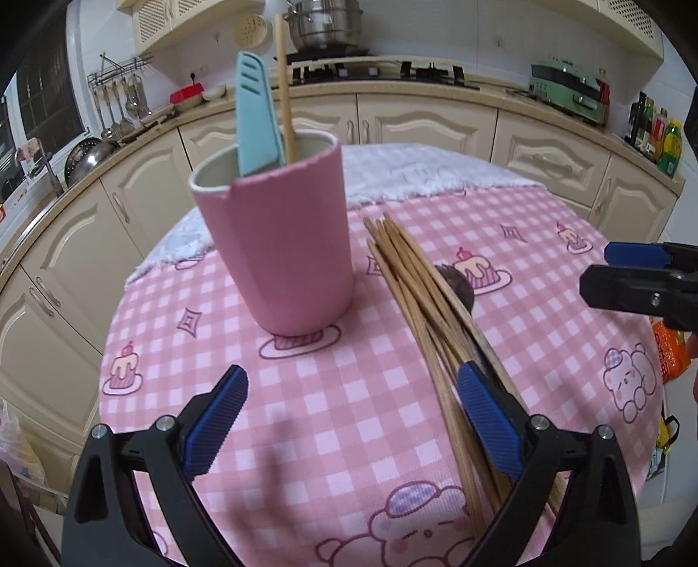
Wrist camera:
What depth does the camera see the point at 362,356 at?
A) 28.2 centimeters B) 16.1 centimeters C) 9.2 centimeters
B
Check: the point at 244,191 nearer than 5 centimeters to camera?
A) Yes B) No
B
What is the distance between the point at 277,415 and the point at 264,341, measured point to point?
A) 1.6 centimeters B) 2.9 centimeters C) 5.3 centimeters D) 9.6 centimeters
C
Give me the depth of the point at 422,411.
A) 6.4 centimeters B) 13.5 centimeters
B
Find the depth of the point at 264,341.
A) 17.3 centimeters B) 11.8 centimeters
A
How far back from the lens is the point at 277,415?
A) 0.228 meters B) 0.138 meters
B
